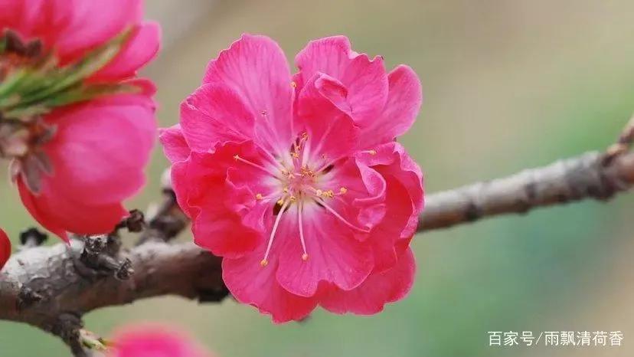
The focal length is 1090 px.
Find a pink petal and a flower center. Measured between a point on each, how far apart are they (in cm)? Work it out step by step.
Pink petal: at (258, 85), depth ≈ 15.7 cm
Flower center: at (299, 189), depth ≈ 16.7 cm
Gap in the image plane ≈ 1.6 cm
Depth gap = 16.7 − 15.7 = 1.0 cm
Distance = √(gap in the image plane² + depth gap²) = √(1.6² + 1.0²) = 1.9 cm
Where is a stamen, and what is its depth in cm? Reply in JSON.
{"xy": [272, 233], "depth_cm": 15.7}
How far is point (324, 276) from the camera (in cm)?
15.4
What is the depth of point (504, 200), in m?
0.203
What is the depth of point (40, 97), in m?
0.131
